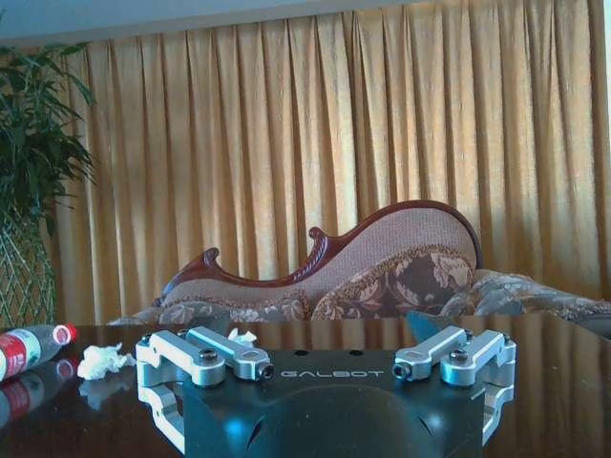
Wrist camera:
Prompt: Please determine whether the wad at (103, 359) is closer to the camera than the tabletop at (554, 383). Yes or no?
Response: No.

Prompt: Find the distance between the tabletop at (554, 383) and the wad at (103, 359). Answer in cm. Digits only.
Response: 58.0

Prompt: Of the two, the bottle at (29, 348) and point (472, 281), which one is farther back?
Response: point (472, 281)

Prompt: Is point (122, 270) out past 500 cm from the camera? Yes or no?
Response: No.

